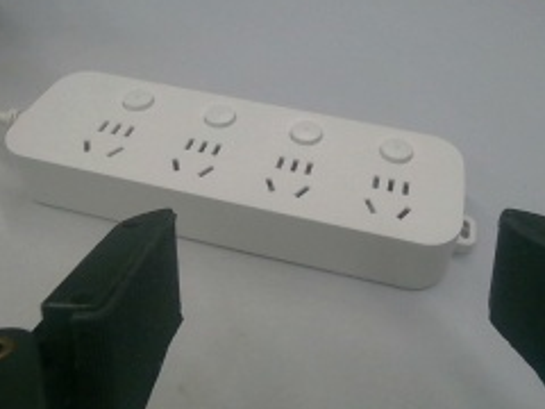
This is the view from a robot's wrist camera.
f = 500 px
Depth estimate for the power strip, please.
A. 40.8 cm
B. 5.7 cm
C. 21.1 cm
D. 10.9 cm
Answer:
C
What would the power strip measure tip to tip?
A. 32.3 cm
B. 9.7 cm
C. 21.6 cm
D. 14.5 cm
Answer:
C
